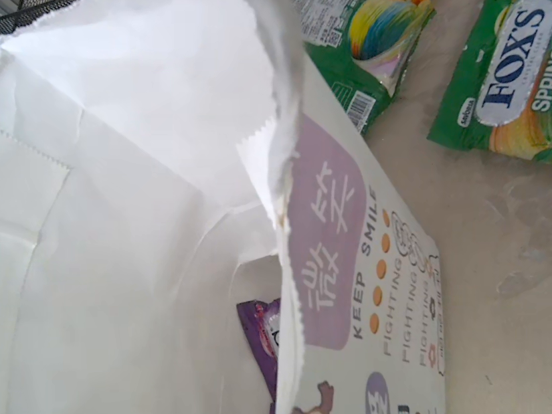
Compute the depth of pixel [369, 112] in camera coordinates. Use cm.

Roughly 37.3 centimeters.

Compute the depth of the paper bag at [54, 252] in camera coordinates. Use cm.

Roughly 20.5 centimeters.

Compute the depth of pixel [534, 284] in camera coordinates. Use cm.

Roughly 29.8 centimeters.

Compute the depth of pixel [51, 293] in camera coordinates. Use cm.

Roughly 20.6 centimeters.

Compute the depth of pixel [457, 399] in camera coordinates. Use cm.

Roughly 29.4 centimeters.

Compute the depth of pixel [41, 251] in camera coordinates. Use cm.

Roughly 20.0 centimeters.

